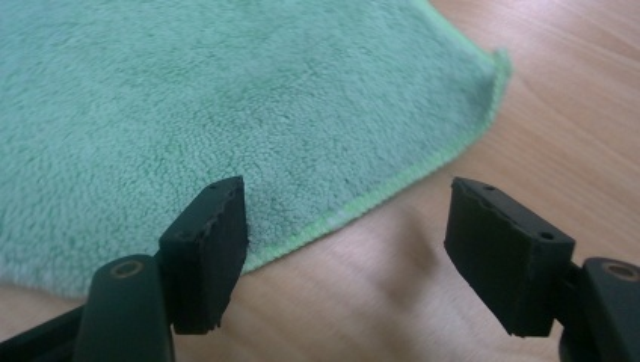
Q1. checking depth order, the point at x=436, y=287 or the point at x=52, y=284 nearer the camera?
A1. The point at x=52, y=284.

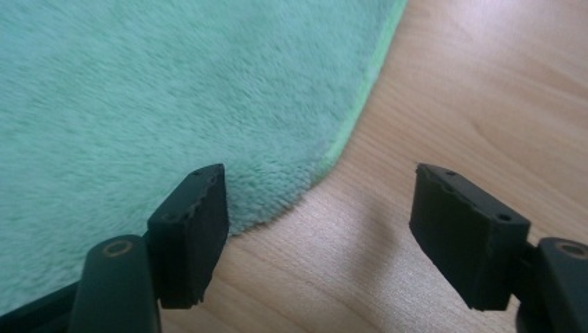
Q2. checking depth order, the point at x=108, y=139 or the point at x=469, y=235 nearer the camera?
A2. The point at x=469, y=235.

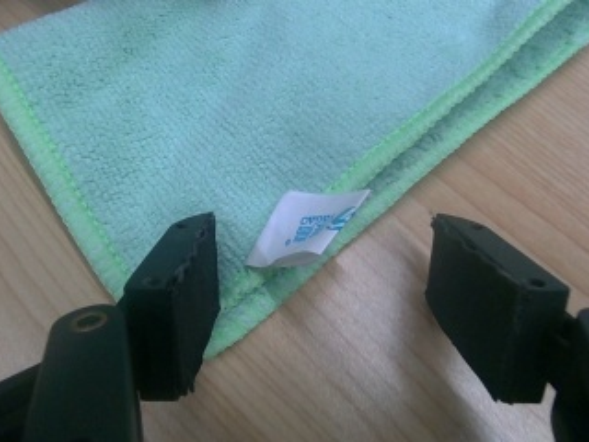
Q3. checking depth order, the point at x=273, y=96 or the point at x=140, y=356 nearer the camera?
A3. The point at x=140, y=356.

